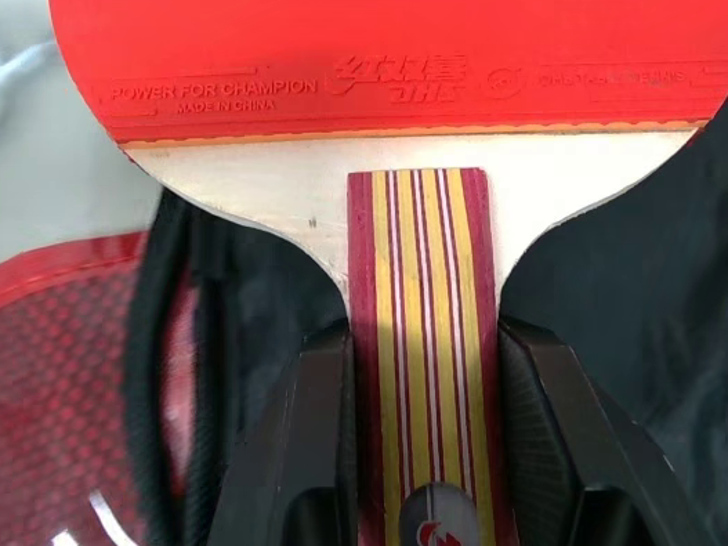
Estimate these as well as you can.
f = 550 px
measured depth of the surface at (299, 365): 0.075 metres.
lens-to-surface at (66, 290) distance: 0.135 metres.
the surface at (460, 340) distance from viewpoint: 0.085 metres.
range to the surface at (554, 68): 0.105 metres.
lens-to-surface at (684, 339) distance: 0.110 metres.
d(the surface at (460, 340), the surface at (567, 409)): 0.022 metres.
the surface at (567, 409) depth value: 0.066 metres.
